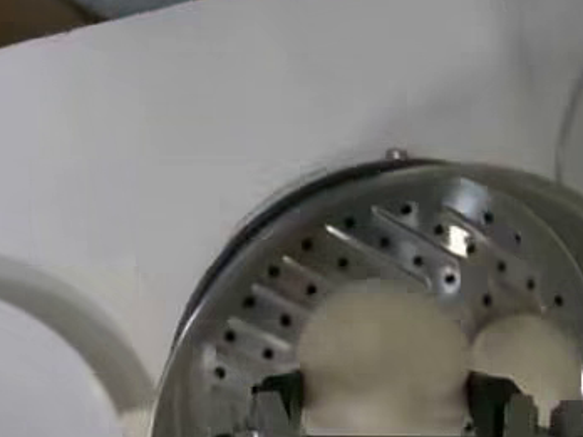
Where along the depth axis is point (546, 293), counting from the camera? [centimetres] 34.0
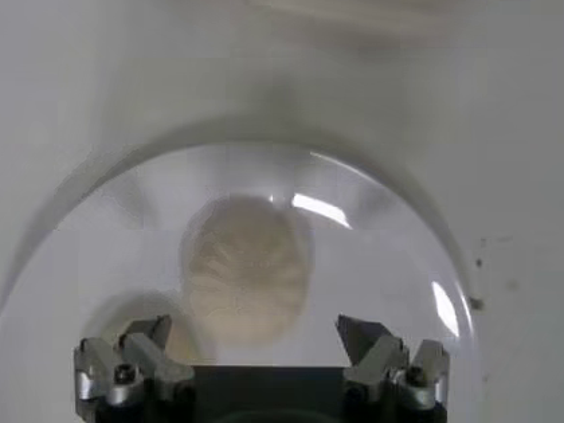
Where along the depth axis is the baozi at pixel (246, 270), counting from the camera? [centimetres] 28.6
